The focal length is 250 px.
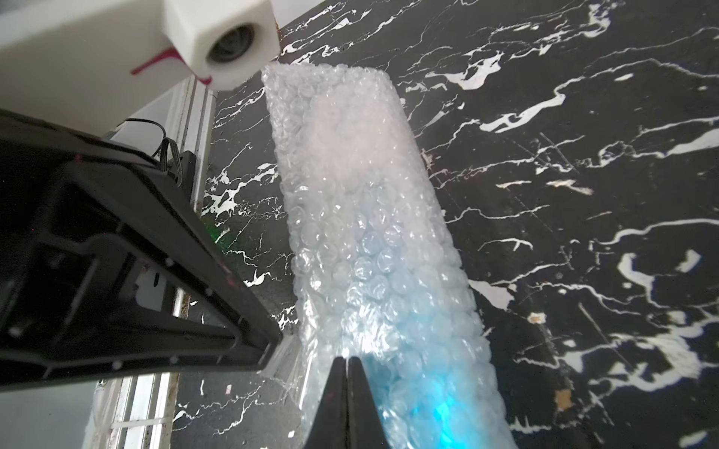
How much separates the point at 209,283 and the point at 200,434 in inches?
6.32

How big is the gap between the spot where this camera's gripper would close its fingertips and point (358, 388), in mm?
22

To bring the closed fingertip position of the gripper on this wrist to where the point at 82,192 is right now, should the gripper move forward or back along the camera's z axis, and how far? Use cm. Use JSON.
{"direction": "back", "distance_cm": 2.6}

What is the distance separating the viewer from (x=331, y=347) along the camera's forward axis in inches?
4.04

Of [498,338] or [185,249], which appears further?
[498,338]

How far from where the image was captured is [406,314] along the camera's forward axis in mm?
97

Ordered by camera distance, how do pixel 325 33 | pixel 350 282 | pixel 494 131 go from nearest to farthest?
pixel 350 282 < pixel 494 131 < pixel 325 33

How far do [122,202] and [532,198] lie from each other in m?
0.193

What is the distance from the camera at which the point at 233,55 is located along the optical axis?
83mm

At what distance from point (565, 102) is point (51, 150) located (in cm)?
24.9

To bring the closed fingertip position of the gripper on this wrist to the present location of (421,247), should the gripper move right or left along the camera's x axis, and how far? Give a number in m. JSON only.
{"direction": "right", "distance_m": 0.030}

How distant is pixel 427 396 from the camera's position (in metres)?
0.087

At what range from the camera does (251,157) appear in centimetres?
27.4

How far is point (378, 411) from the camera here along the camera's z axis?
6.8 cm

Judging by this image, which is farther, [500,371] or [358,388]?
[500,371]

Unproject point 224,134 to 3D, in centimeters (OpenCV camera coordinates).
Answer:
(-15.6, -10.9, 31.4)

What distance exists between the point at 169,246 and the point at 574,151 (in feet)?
0.697

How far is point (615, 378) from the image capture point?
0.367ft

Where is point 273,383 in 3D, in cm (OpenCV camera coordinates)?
(-5.1, 9.8, 17.0)

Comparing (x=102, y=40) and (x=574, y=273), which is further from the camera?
(x=574, y=273)

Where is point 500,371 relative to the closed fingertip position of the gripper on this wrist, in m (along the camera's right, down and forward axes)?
(0.076, 0.017, 0.032)

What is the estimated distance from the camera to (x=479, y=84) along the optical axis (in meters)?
0.197

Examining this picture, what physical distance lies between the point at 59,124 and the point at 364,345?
12.7 cm

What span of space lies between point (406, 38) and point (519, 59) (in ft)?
0.358

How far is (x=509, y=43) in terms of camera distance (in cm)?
20.0

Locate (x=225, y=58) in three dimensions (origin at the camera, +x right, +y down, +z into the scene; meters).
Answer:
(-0.040, -0.052, 0.082)

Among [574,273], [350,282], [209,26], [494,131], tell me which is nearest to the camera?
[209,26]
